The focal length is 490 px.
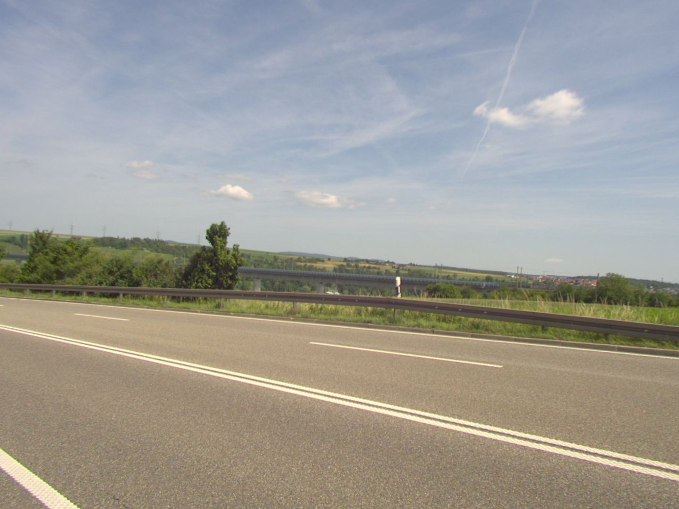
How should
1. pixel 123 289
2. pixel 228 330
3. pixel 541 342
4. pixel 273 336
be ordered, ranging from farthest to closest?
pixel 123 289 > pixel 228 330 > pixel 273 336 > pixel 541 342

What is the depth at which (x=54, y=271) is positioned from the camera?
3377 centimetres

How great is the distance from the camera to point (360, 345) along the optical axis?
10.3 m

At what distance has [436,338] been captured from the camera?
1130 cm

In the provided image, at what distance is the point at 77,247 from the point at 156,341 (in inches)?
1116

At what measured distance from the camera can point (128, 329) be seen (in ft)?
43.7

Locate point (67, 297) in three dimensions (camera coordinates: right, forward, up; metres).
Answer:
(-17.68, 31.22, -2.74)

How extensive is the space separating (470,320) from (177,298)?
12.4 meters

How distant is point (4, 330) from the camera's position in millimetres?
12977

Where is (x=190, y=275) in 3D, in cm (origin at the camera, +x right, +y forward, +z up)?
(-753, 2446, -102)

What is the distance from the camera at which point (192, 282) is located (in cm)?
2334

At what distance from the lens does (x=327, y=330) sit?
509 inches

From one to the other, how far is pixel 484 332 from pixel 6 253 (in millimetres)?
51577

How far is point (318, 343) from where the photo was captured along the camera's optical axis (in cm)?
1055

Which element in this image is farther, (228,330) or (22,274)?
(22,274)

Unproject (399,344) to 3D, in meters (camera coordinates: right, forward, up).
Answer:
(1.25, 10.34, -1.85)

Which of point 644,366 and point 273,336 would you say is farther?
point 273,336

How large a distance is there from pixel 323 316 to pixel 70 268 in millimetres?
23735

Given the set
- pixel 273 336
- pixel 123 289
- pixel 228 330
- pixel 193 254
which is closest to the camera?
pixel 273 336

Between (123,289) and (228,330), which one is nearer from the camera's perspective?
(228,330)

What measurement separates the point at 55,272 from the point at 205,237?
56.0 feet

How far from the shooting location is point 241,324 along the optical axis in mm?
14855

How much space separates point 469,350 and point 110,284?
25202 mm
